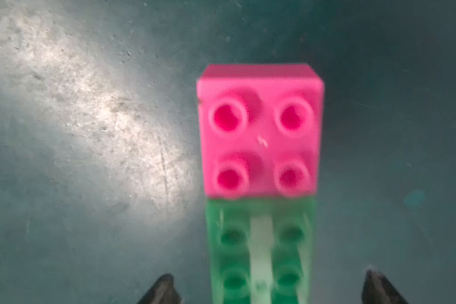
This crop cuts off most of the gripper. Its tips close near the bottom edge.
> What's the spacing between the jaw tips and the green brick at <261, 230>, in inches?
around 0.9 inches
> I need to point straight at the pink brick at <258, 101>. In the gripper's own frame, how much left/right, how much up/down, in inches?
left 0.1 inches; up 2.3 inches
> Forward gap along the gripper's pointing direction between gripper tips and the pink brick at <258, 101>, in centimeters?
around 1.0 centimeters
